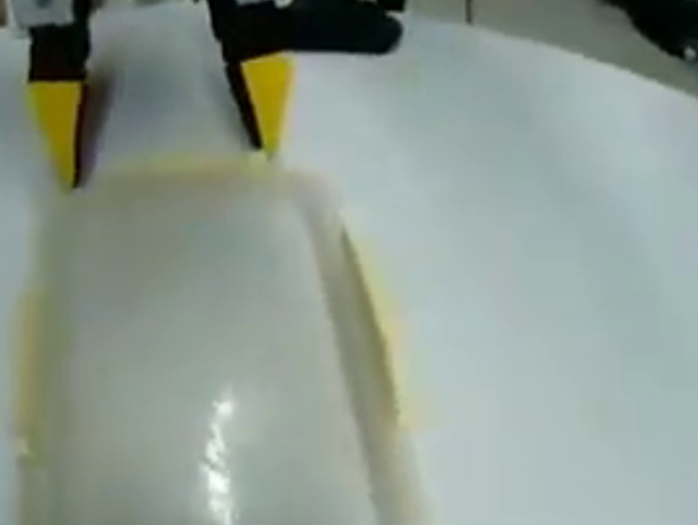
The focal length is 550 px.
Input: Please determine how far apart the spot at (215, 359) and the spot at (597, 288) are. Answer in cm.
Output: 17.3 cm
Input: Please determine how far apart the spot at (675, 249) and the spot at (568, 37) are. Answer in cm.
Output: 302.8 cm
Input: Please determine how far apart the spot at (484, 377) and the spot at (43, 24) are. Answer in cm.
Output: 20.4 cm
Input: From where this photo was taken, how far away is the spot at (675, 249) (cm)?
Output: 28.6 cm
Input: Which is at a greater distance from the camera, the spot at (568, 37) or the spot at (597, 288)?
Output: the spot at (568, 37)
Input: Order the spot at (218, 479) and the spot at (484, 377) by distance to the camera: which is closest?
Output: the spot at (218, 479)
